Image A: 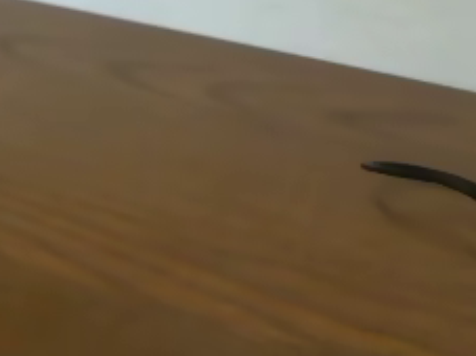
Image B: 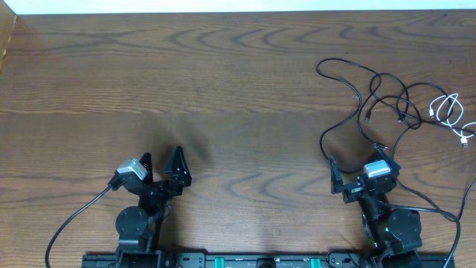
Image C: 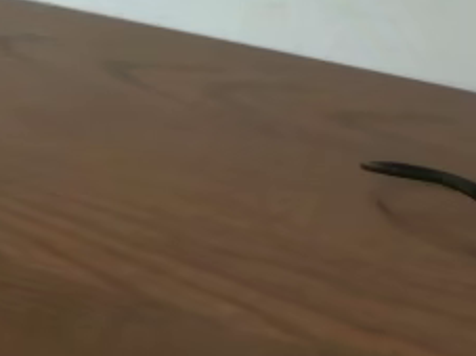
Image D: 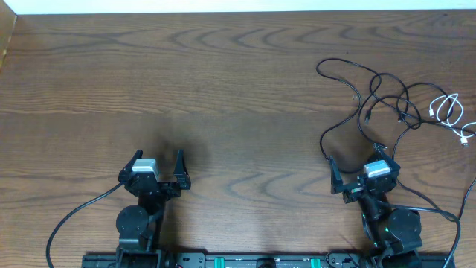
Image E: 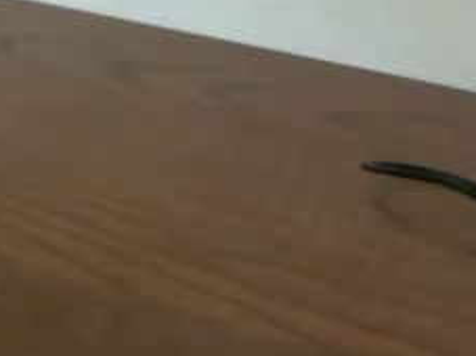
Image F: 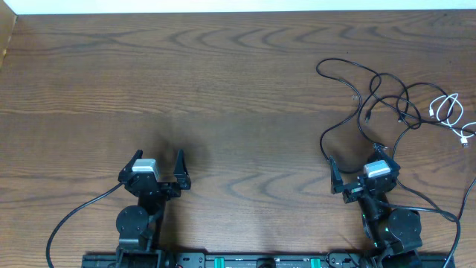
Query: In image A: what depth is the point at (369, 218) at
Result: approx. 41.4 cm
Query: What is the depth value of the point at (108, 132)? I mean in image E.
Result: approx. 48.5 cm
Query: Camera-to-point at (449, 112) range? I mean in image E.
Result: approx. 54.3 cm
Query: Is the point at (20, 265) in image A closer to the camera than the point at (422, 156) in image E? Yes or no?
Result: yes
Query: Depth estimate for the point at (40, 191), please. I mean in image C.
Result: approx. 42.3 cm
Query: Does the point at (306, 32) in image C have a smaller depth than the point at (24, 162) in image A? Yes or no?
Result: no
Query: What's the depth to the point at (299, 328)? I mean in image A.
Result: approx. 33.5 cm
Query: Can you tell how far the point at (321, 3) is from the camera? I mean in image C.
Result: approx. 59.1 cm
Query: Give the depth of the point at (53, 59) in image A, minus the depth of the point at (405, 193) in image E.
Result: 14.5 cm
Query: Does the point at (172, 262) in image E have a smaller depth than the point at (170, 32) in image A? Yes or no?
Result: yes
